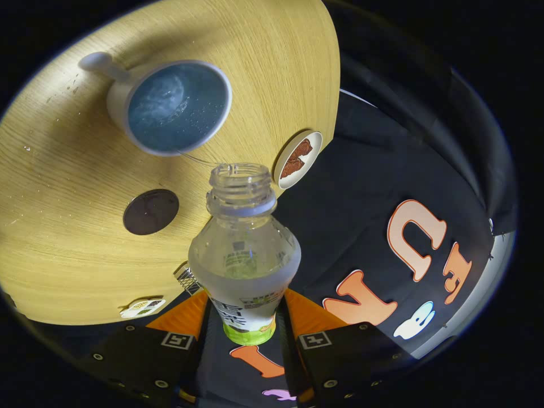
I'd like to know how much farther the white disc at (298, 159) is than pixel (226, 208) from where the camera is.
Something like 0.439 metres.
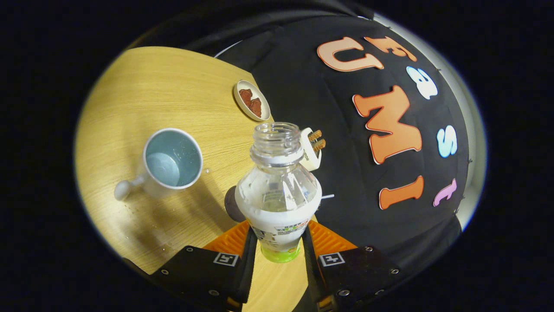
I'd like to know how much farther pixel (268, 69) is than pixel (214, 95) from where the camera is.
Something like 0.245 metres.
